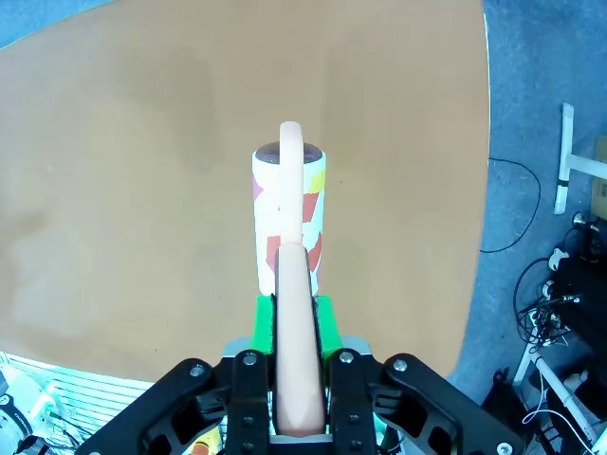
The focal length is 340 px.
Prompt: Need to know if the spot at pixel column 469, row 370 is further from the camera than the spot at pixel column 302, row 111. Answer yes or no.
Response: yes

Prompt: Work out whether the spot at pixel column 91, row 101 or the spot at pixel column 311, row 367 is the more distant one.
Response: As for the spot at pixel column 91, row 101 and the spot at pixel column 311, row 367, the farther away is the spot at pixel column 91, row 101.

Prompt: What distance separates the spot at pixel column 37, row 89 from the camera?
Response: The range from the camera to the spot at pixel column 37, row 89 is 36.4 cm.

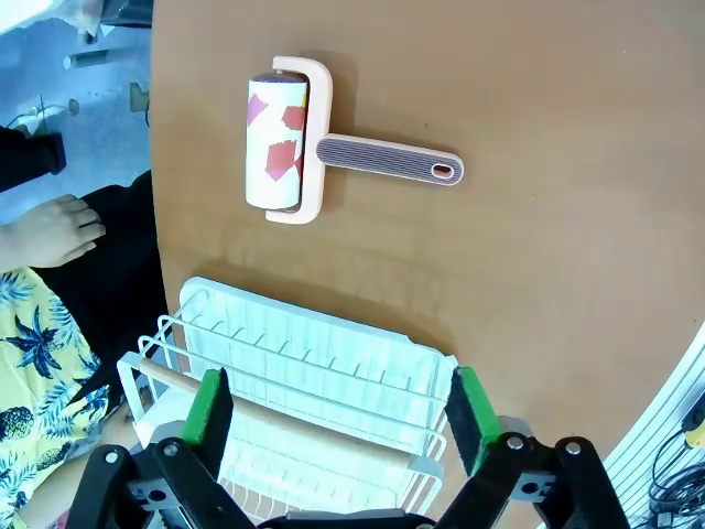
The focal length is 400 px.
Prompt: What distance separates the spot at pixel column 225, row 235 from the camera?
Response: The range from the camera to the spot at pixel column 225, row 235 is 38.9 cm.

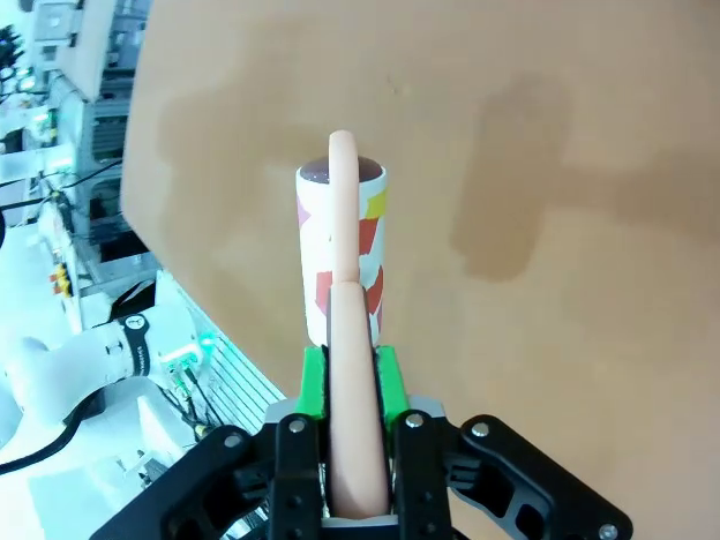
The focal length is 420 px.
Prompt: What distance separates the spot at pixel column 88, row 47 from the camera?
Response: The range from the camera to the spot at pixel column 88, row 47 is 124.7 cm.

